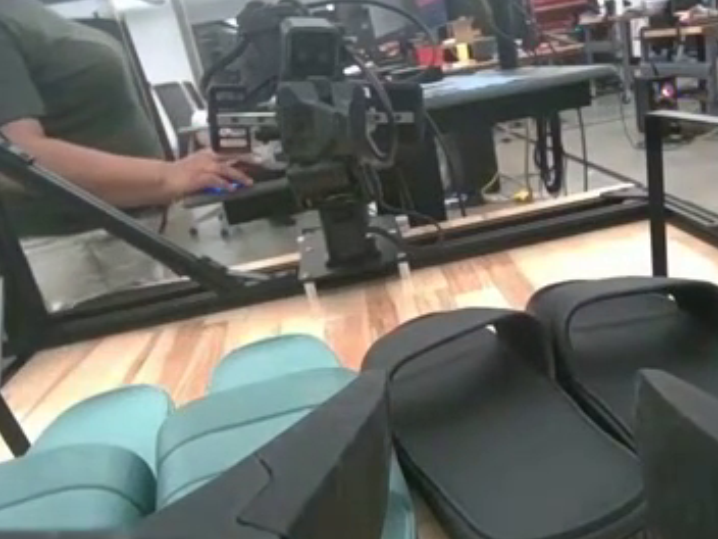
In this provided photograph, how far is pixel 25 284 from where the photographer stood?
0.737m

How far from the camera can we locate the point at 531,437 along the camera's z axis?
0.844 ft

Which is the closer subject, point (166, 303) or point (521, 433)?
point (521, 433)

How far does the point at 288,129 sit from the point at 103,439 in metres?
0.308

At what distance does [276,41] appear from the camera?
2.103ft

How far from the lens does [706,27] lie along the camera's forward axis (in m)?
4.359

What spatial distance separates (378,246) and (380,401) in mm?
673

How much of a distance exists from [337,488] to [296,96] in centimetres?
52.8

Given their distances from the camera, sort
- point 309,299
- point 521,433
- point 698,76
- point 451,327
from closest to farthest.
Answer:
point 521,433 → point 451,327 → point 309,299 → point 698,76

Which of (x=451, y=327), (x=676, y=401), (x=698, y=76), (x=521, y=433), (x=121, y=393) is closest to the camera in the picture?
(x=676, y=401)

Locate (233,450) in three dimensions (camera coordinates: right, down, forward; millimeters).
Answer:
(-50, 73, 274)

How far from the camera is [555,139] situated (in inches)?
57.27

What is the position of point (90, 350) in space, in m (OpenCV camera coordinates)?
(-0.273, 0.084, 0.721)

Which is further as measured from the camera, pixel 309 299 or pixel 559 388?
pixel 309 299

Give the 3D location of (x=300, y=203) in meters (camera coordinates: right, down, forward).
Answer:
(-0.061, -0.072, 0.741)

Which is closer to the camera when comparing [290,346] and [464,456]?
[464,456]

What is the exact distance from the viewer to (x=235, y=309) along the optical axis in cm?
74.5

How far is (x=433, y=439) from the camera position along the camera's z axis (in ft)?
0.920

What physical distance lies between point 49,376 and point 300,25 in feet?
1.344

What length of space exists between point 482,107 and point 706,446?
112.3 centimetres

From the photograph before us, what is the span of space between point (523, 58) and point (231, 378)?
4.262 feet

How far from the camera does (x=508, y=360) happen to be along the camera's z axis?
0.324 metres

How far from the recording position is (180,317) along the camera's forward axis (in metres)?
0.751
